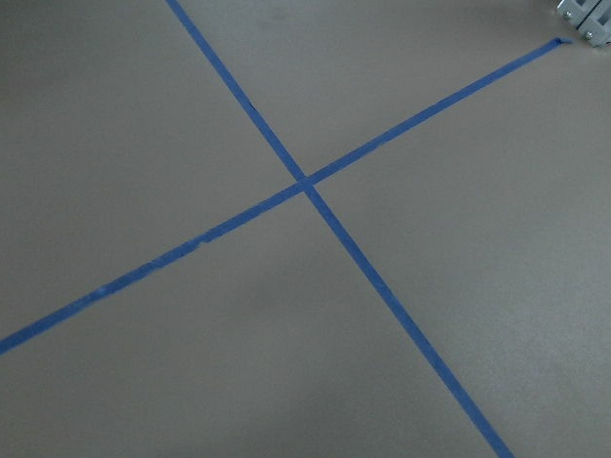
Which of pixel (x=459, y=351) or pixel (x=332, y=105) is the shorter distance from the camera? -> Pixel (x=459, y=351)
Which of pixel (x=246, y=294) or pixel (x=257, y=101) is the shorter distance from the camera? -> Pixel (x=246, y=294)
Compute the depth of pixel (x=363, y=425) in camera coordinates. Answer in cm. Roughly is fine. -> 33 cm
